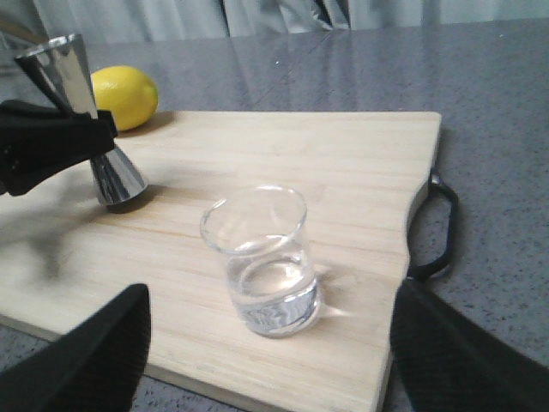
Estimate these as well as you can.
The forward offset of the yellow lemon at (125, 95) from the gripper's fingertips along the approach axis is 0.32 metres.
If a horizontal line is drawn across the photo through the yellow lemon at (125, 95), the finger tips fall below it.
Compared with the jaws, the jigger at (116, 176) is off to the left.
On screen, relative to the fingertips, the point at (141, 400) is lower.
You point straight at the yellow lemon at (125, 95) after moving 0.14 metres to the left and 0.02 metres up.
